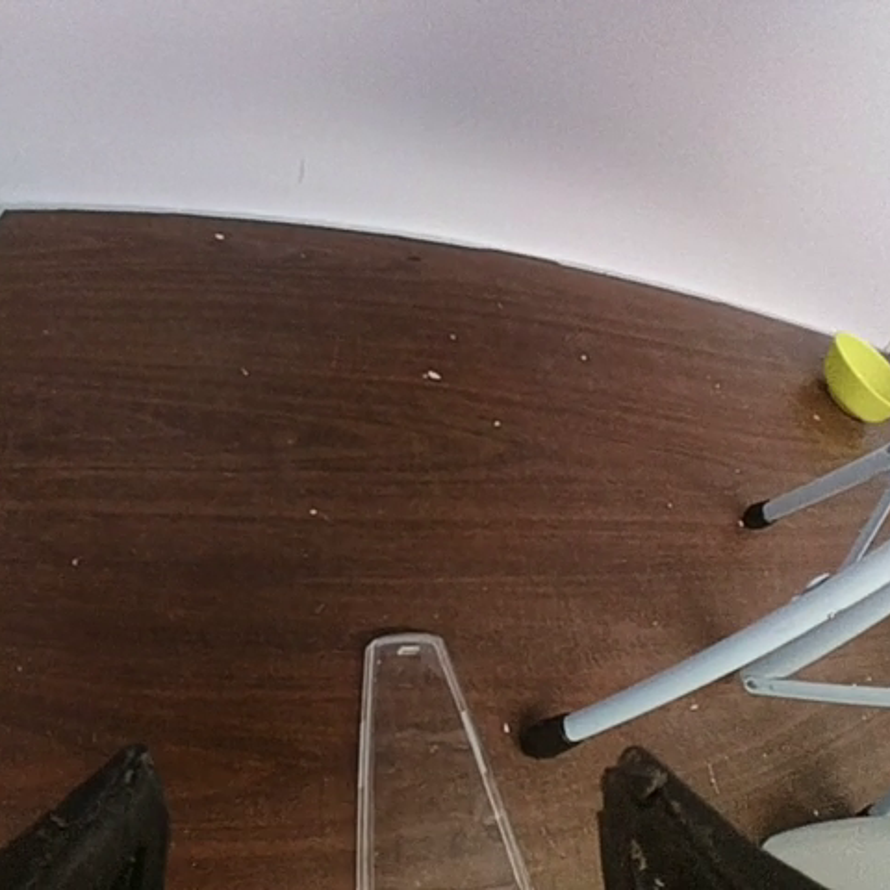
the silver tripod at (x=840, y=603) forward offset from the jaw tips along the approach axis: 0.079 meters.
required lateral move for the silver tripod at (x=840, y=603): Right.
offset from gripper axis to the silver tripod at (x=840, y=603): 0.163 meters to the right and 0.031 meters down.
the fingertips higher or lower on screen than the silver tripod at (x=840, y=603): Lower.
